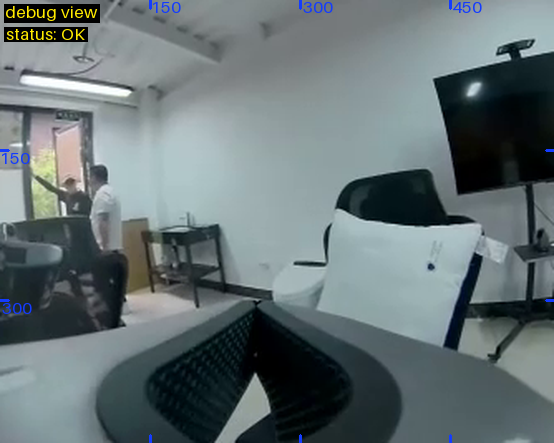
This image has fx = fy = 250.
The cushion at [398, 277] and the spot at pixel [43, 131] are 13 ft apart.
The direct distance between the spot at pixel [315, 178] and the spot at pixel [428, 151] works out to 3 ft.
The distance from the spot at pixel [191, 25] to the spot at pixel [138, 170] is 7 ft.
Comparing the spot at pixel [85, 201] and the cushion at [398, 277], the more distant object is the spot at pixel [85, 201].
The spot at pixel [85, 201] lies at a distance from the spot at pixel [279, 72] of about 9 ft.
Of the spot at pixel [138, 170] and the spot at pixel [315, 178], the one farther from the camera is the spot at pixel [138, 170].
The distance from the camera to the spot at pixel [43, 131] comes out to 8 ft.
